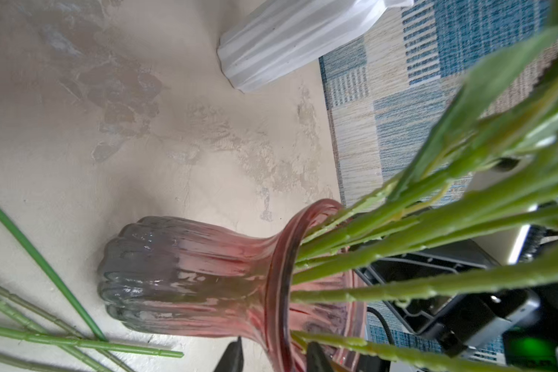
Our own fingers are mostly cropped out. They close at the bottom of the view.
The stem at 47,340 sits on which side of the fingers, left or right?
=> Left
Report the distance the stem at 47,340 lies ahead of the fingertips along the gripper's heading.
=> 2.7 inches
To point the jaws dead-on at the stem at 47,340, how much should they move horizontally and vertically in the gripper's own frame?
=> Left 7.1 inches, down 3.2 inches
